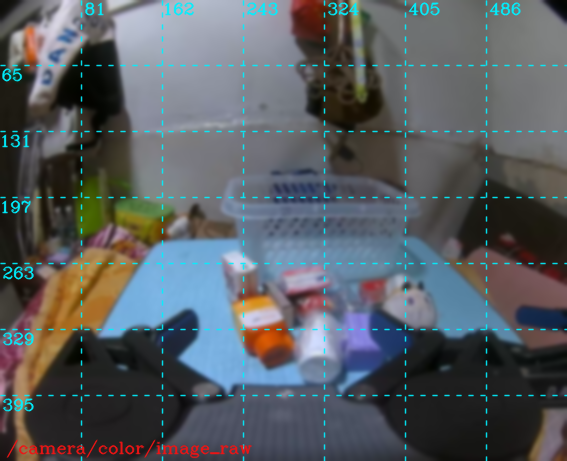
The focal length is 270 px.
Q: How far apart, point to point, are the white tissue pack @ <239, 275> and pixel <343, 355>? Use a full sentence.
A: The distance of the white tissue pack @ <239, 275> from pixel <343, 355> is about 14.3 centimeters.
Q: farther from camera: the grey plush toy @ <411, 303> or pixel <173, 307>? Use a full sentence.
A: Of the grey plush toy @ <411, 303> and pixel <173, 307>, the camera is farther from pixel <173, 307>.
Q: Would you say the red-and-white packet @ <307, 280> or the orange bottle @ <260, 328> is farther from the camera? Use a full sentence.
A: Of the red-and-white packet @ <307, 280> and the orange bottle @ <260, 328>, the one with the larger depth is the red-and-white packet.
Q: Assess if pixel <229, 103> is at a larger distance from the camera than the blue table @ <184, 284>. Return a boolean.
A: True
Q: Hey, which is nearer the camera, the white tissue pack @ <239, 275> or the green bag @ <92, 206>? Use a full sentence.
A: Weighing the white tissue pack @ <239, 275> against the green bag @ <92, 206> for camera distance, the nearer is the white tissue pack.
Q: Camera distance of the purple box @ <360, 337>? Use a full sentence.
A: By my estimate, the purple box @ <360, 337> is 25.1 centimeters from the camera.
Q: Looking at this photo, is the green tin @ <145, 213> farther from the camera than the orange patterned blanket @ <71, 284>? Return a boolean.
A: True
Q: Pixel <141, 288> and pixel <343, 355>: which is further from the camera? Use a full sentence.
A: Looking at pixel <141, 288> and pixel <343, 355>, the one further back is pixel <141, 288>.
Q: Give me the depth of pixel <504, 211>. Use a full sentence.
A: In this image, the depth of pixel <504, 211> is roughly 92.4 centimeters.
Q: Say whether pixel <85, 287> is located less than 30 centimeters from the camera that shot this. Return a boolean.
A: False
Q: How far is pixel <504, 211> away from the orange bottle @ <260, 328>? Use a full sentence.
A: The distance of pixel <504, 211> from the orange bottle @ <260, 328> is about 130.0 centimeters.
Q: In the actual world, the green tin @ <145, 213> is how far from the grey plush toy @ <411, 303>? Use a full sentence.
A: As the crow flies, the green tin @ <145, 213> to the grey plush toy @ <411, 303> is 109.4 centimeters.
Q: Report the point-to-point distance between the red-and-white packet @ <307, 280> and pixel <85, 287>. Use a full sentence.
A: A straight line from the red-and-white packet @ <307, 280> to pixel <85, 287> would be 80.6 centimeters long.
